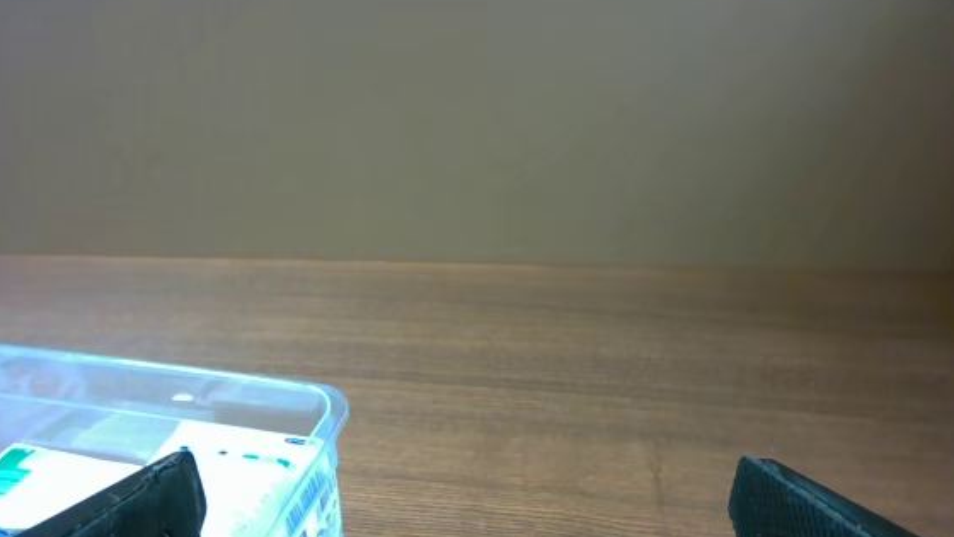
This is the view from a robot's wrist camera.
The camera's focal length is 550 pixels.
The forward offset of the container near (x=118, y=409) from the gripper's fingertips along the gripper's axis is 17 cm.
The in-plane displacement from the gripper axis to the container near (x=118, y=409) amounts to 20 cm left and 12 cm down.
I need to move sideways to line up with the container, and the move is 20 cm left.
